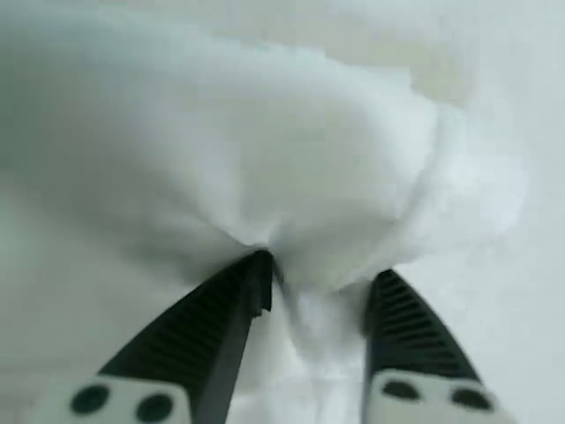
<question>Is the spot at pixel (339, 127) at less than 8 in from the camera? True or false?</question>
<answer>True.</answer>
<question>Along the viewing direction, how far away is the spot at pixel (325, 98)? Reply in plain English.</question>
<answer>That's 3.2 in.</answer>
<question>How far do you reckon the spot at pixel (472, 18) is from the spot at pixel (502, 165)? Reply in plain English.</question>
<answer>Estimated: 1.3 in.</answer>
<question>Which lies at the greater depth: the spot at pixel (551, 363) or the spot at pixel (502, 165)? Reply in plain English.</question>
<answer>The spot at pixel (551, 363), I'd say.</answer>
